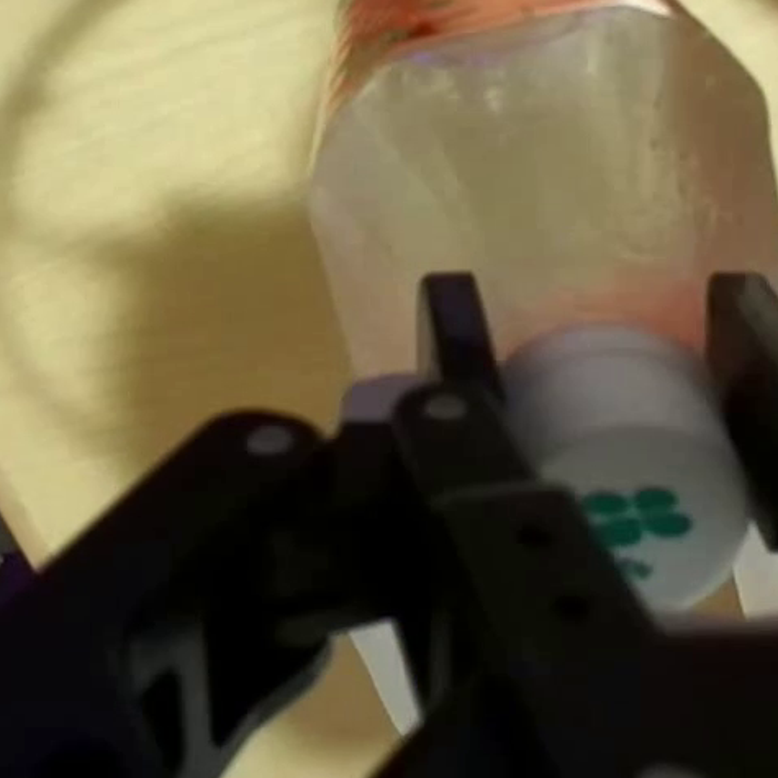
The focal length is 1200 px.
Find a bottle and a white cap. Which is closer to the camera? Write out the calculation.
Bottle: at (542, 146), depth: about 18.0 cm
White cap: at (615, 411), depth: about 14.8 cm
Comparison: 14.8 < 18.0
Closer to the camera: white cap
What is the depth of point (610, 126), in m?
0.18
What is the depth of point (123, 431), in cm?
61.2
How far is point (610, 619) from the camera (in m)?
0.09
